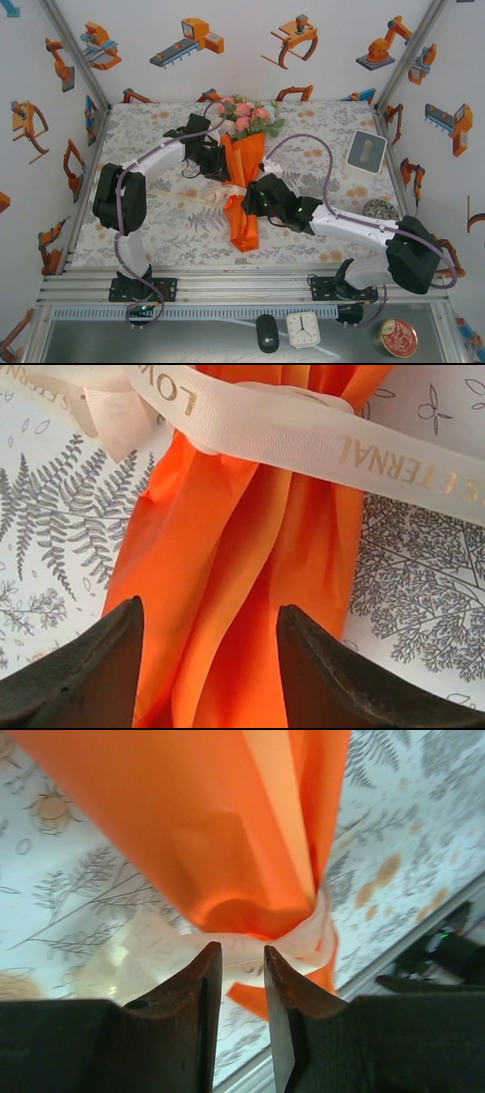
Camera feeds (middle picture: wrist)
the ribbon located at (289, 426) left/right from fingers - Right by 27 mm
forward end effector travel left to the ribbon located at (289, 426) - 60 mm
